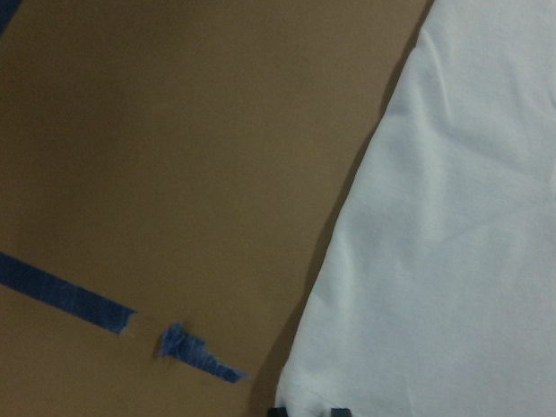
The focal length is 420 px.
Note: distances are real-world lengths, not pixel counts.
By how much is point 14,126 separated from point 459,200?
0.176 meters

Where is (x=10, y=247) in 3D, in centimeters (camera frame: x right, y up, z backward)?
(-9.6, -1.4, -15.1)

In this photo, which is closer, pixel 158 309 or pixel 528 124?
pixel 158 309

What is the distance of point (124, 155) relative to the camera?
0.158 meters

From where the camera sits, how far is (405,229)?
0.171m

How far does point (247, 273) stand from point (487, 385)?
0.111m

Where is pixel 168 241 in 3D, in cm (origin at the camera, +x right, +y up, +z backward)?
(-4.2, -1.3, -15.8)

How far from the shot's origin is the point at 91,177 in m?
0.156

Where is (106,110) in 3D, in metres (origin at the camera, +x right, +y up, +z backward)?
(-0.065, 0.037, -0.158)

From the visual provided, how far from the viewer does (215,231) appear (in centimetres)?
16.1

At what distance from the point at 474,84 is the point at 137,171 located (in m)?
0.145

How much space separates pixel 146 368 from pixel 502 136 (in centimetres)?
17.3

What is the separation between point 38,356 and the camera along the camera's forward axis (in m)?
0.150

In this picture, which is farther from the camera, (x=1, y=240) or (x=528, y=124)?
(x=528, y=124)

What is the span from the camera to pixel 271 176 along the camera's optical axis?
0.165m

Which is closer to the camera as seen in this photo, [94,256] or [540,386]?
[94,256]

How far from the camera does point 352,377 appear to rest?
165mm

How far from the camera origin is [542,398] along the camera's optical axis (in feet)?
0.574

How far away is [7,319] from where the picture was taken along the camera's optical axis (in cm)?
14.9

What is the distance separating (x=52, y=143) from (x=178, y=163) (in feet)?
0.152

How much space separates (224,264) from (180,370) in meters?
0.043
